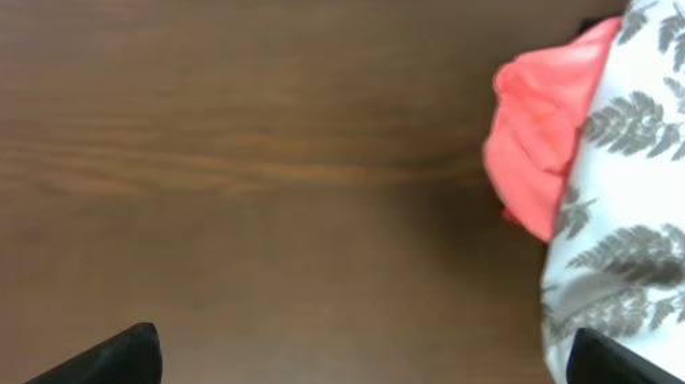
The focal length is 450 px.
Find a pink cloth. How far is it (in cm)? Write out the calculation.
Pixel: (548, 82)
Edge pixels: (500, 102), (580, 128)
Apparent size = √((580 − 500)² + (128 − 102)²) = 84 px
Actual size ≈ 5.9 cm
Depth = focal length × actual size ÷ apparent size = 450 × 5.9 ÷ 84 = 31.6 cm
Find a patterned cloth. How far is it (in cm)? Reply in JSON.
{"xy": [676, 269], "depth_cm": 27.2}
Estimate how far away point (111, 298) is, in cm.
33.1
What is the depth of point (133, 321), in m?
0.32
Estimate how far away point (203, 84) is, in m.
0.39
